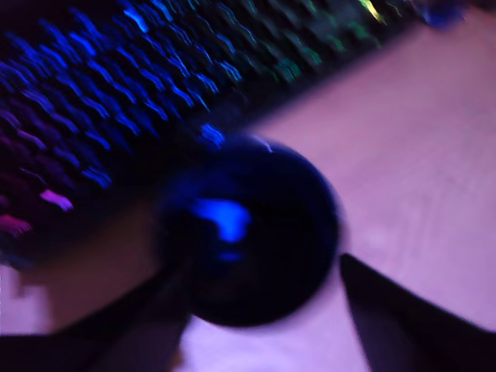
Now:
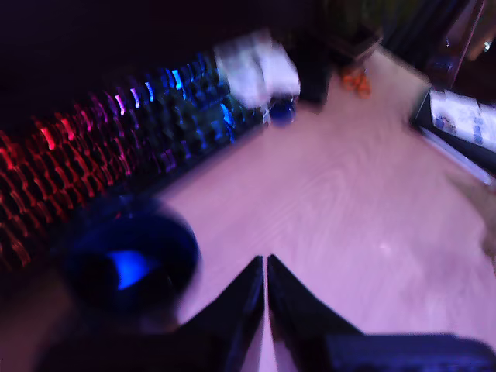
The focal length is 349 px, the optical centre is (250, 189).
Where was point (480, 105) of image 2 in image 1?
out of view
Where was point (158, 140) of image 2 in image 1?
[279, 36]
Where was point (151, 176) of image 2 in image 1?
[267, 89]
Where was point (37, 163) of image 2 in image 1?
[123, 57]
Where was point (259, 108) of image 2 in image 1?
out of view
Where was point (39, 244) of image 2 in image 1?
[125, 169]
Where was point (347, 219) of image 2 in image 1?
out of view
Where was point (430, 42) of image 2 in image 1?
out of view
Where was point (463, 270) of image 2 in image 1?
out of view
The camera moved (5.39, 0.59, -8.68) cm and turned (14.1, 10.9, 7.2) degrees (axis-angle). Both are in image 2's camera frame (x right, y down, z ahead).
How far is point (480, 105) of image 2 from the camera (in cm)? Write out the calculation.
In image 1: out of view, so can't triangulate
Depth by eye ≈ 59.5 cm
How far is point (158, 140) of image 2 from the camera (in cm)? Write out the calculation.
In image 1: (279, 36)
Lens distortion: small
With the camera's turn undone = (279, 36) rotated by (-14.1, -10.9, -7.2) degrees = (200, 131)
Shift in x = 200 − 158 = 42 px
Pixels from centre = 200 − 250 = -50 px
Depth = (focal length × move right − pixels from centre × move ahead) ÷ shift = (349 × 5.39 − (-50) × (-8.68)) ÷ 42 = (1881.11 − 434) ÷ 42 = 1447.11 ÷ 42 = 34.5 cm
